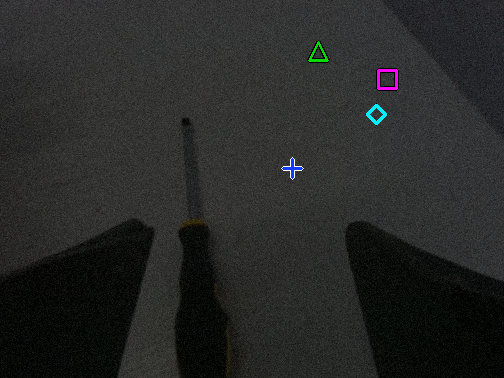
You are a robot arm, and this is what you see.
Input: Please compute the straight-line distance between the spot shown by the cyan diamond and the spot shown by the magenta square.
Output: 0.043 m
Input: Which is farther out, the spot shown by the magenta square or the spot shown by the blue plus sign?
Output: The spot shown by the magenta square
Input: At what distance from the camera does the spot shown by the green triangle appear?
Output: 0.321 m
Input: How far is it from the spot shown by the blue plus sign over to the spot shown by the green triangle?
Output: 0.136 m
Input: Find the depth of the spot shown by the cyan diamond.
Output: 0.280 m
